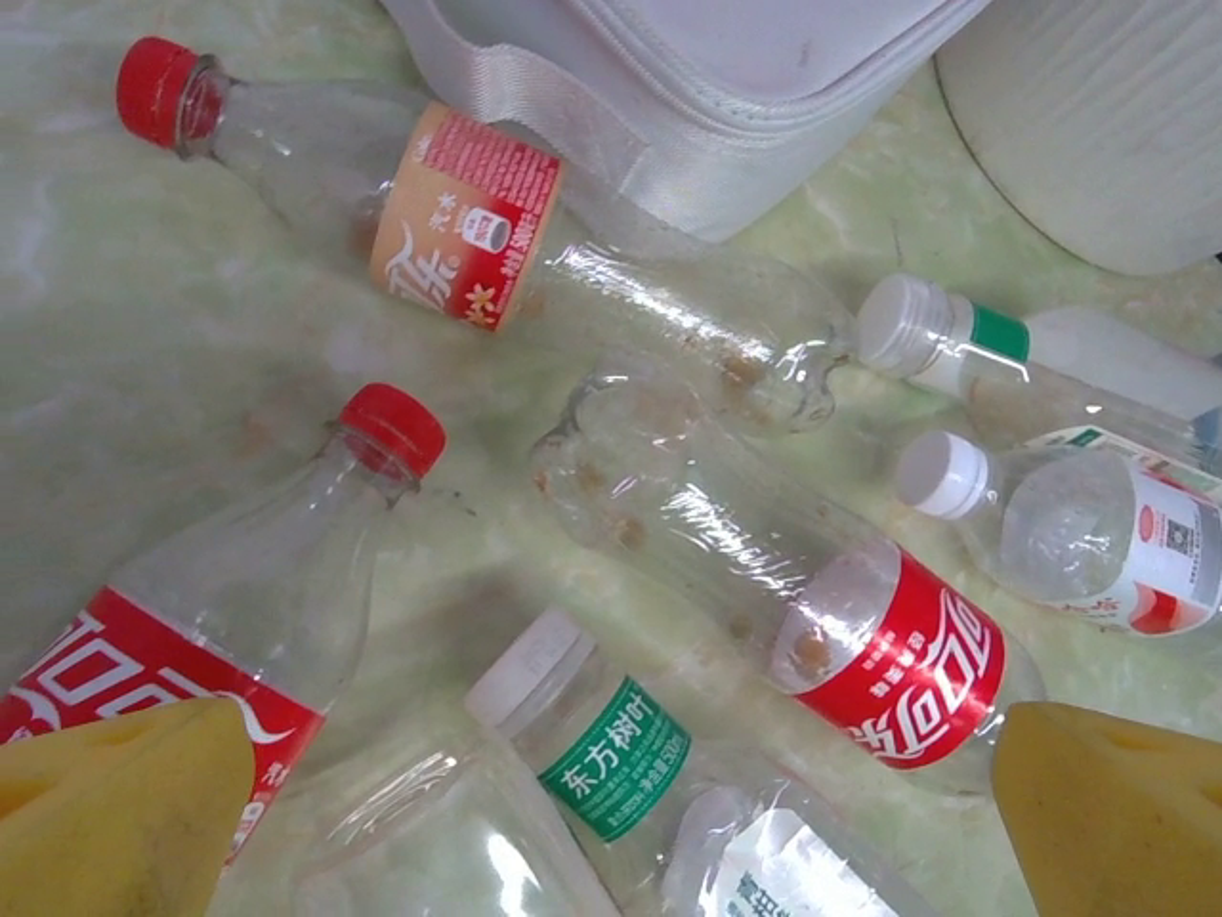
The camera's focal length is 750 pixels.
Report x, y, z in mm for the red-label cola bottle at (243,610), relative to the camera, with axes x right, y down, z forward.
-86, 36, 174
In the camera's frame, with x right, y down, z forward, what is the (x, y, z) position of the orange-red label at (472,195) in mm?
-41, -77, 220
